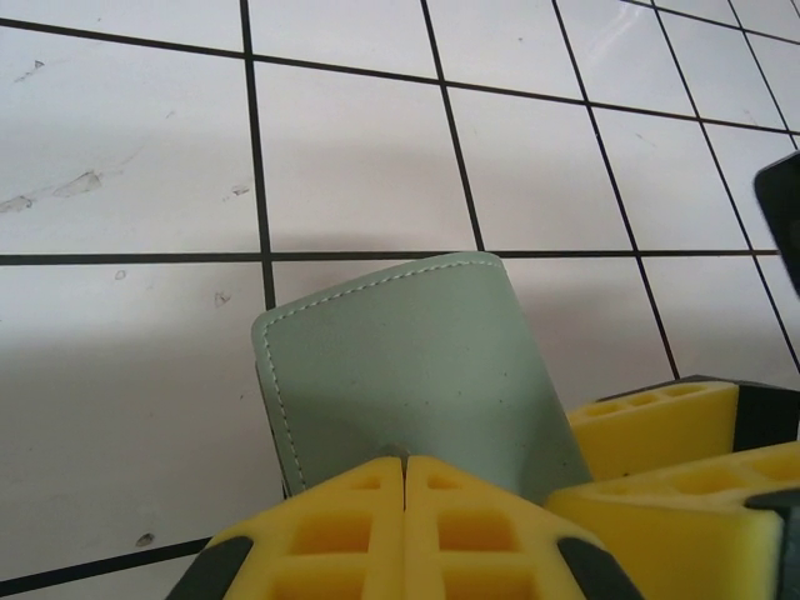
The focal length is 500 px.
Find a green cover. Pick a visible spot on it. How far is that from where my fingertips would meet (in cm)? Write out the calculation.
Where the fingertips would meet: at (405, 482), depth ≈ 9.4 cm
Green cover: at (413, 356), depth ≈ 11.4 cm
Forward = object depth - fingertip depth = 11.4 - 9.4 = 2.0 cm
Right of the fingertips ≈ 0.2 cm
Down from the fingertips ≈ -2.2 cm
Distance = √(forward² + right² + down²) = √(2.0² + 0.2² + (-2.2)²) = 3.0 cm
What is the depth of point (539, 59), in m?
0.297
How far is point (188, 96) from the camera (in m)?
0.207
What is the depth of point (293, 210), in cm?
20.6
